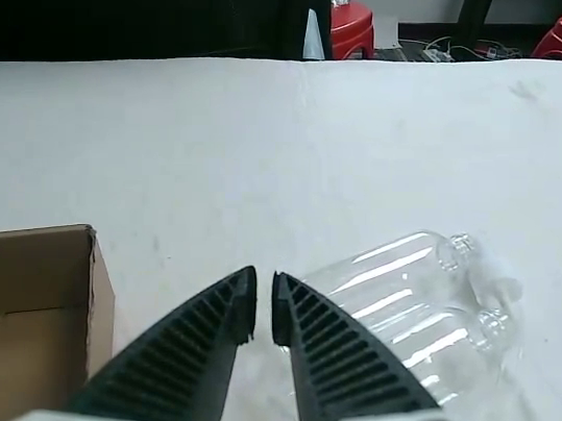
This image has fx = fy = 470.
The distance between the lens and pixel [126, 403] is 3.3 inches.
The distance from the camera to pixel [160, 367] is 3.8 inches.
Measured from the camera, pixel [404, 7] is 72.1 inches away.
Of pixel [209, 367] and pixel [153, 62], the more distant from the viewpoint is pixel [153, 62].
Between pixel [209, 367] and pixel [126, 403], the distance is 0.8 inches.
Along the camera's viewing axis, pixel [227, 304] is 4.8 inches out.
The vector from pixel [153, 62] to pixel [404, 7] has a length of 64.4 inches.
